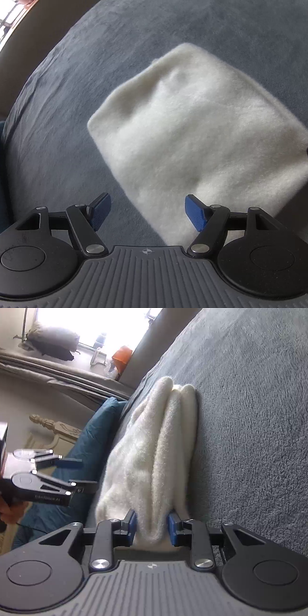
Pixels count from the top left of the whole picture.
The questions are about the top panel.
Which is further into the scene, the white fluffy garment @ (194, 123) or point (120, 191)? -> point (120, 191)
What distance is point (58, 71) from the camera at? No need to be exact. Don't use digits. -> forty-six centimetres
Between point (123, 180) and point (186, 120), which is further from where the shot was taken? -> point (123, 180)
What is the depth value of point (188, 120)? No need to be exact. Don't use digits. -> twenty-five centimetres
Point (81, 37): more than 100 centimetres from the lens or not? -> no
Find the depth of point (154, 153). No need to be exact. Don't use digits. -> twenty-seven centimetres
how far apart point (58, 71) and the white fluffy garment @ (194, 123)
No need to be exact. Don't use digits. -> forty-eight centimetres
